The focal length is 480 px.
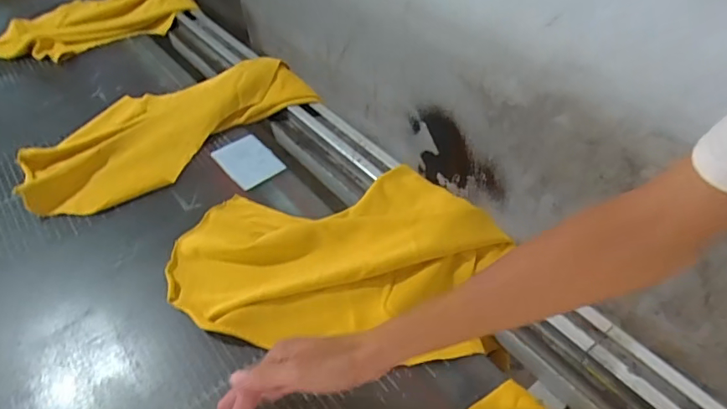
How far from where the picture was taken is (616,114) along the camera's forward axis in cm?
102.3

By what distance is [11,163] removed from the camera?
783 mm

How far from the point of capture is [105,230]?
2.236 feet

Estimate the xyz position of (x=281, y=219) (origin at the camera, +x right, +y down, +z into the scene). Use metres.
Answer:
(-0.112, 0.020, 0.665)

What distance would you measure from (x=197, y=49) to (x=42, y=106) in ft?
0.995

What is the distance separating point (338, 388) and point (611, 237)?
248 millimetres

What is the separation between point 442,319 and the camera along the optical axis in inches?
15.72

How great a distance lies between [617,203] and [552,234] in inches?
2.16

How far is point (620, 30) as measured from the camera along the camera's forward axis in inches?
37.98

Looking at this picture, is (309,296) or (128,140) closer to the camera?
(309,296)

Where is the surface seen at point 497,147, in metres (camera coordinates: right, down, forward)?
(0.386, -0.162, 1.357)

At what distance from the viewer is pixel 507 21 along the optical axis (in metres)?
1.401

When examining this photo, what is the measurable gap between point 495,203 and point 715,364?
0.709 metres

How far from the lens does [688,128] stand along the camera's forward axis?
951 millimetres

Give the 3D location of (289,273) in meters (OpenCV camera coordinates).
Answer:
(-0.090, 0.085, 0.594)

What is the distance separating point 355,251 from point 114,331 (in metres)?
0.292

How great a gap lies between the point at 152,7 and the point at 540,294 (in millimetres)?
1097

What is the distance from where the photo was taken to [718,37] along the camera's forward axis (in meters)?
0.870

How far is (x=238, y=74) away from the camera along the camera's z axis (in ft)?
2.718

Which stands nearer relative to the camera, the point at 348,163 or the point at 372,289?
the point at 372,289

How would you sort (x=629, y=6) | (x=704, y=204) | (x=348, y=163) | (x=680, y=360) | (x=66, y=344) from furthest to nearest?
(x=680, y=360)
(x=629, y=6)
(x=348, y=163)
(x=66, y=344)
(x=704, y=204)

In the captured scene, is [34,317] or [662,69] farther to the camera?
[662,69]

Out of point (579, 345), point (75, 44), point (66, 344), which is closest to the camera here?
point (579, 345)
